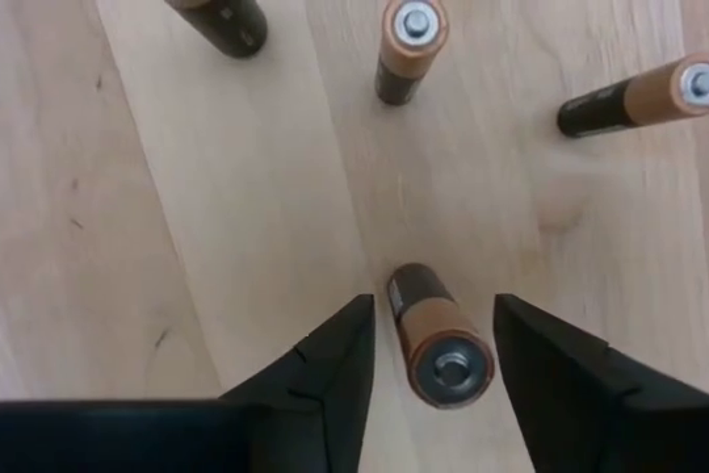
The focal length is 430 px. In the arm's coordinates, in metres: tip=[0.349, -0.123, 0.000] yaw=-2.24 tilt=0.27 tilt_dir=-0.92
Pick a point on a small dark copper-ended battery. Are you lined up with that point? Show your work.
Small dark copper-ended battery: pixel (449, 360)
Where the gripper would land: (436, 311)
Gap right in the image ~ -0.004 m
Gap up in the image ~ 0.000 m
Image right, in the arm's axes = (cos(yaw), sin(yaw)) = (cos(-2.24), sin(-2.24)) = (-0.620, -0.784)
Image up, in the arm's axes = (-sin(yaw), cos(yaw)) = (0.784, -0.620)
Move = gap right * image right + gap up * image up = -0.004 * (-0.620, -0.784) + 0.000 * (0.784, -0.620) = (0.002, 0.003) m
New position = tip + move = (0.349, -0.123) + (0.002, 0.003) = (0.351, -0.120) m
Length of the move = sqrt(0.002**2 + 0.003**2) = 0.004 m
Lined up (within 0.02 m)? 0.004 < 0.02, so yes
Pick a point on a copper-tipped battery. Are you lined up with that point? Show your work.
Copper-tipped battery: pixel (674, 92)
Where the gripper would land: (436, 311)
Gap right in the image ~ 0.032 m
Gap up in the image ~ 0.045 m
Image right, in the arm's axes = (cos(yaw), sin(yaw)) = (cos(-2.24), sin(-2.24)) = (-0.620, -0.784)
Image up, in the arm's axes = (-sin(yaw), cos(yaw)) = (0.784, -0.620)
Move = gap right * image right + gap up * image up = 0.032 * (-0.620, -0.784) + 0.045 * (0.784, -0.620) = (0.015, -0.053) m
New position = tip + move = (0.349, -0.123) + (0.015, -0.053) = (0.364, -0.176) m
Length of the move = sqrt(0.015**2 + (-0.053)**2) = 0.055 m
Lined up (within 0.02 m)? 0.055 >= 0.02, so no
